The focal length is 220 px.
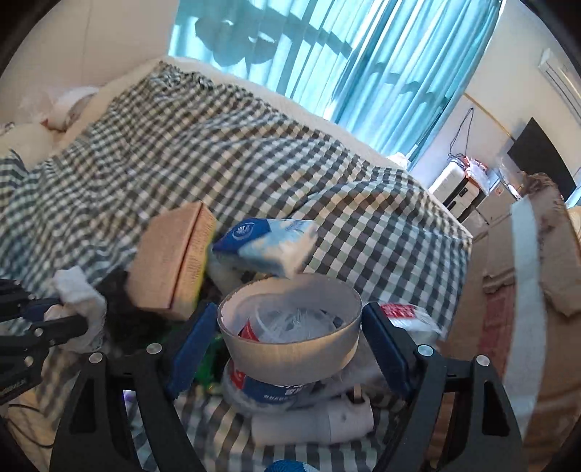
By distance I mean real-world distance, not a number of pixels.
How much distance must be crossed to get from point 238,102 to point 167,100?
0.426ft

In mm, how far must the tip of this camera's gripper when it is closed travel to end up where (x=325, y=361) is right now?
40

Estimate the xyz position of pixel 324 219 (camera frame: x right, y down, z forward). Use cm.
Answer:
(3.5, -2.4, 22.2)

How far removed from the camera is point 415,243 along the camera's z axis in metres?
0.215

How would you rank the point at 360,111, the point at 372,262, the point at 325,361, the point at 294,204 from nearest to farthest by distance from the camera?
the point at 325,361, the point at 372,262, the point at 294,204, the point at 360,111

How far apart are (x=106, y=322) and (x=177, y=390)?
0.447 ft

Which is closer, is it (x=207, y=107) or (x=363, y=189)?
(x=363, y=189)

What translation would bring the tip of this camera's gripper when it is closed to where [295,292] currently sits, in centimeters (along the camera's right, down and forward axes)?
(0.3, -0.3, 2.2)

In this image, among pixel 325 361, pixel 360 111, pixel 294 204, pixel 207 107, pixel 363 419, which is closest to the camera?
pixel 325 361

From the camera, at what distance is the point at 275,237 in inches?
6.28

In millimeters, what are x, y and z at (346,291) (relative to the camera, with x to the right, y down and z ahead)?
(36, 31, 138)

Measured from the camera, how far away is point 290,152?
279 millimetres

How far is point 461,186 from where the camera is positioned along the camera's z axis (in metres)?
1.120

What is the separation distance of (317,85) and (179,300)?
1829 millimetres

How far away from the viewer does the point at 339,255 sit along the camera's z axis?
0.679ft

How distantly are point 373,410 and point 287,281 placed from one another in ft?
0.444

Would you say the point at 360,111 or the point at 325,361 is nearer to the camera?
the point at 325,361

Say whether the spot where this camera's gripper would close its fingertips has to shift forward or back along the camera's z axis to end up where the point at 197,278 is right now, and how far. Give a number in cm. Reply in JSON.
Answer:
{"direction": "forward", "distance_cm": 4.3}

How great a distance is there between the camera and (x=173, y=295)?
14.4cm

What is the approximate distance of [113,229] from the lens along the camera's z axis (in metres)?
0.211

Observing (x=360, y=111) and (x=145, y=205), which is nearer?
(x=145, y=205)

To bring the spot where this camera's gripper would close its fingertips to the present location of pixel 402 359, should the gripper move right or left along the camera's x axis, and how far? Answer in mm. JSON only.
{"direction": "right", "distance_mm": 42}

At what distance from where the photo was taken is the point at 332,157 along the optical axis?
0.290 metres

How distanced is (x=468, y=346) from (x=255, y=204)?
24.1 cm

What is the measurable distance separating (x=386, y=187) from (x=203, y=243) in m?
0.215

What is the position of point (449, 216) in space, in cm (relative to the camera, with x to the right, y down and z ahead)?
(25.2, -4.3, 28.7)

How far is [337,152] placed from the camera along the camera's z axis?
29.8 cm
